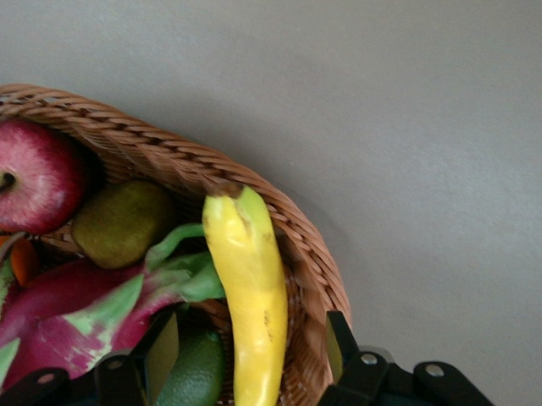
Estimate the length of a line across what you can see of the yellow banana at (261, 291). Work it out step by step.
True size ≈ 3.7 cm
Edges: (226, 298), (286, 287)
Size in the image = √((286 − 226)² + (298 − 287)²) = 61 px
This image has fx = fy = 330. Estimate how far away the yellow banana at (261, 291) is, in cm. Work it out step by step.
Depth = focal length × true size / size in the image = 330 × 3.7 / 61 = 20.0 cm
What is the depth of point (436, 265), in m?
0.249
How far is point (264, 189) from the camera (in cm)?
19.4
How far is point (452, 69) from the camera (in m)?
0.226
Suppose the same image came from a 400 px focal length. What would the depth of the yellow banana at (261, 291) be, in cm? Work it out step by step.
Depth = focal length × true size / size in the image = 400 × 3.7 / 61 = 24.3 cm
